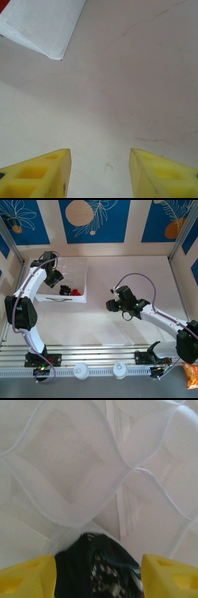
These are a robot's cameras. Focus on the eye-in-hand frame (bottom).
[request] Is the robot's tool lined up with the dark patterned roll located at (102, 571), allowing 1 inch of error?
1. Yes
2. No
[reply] 2
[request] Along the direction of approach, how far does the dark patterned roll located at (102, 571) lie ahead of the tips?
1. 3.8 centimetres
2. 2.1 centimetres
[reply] 1
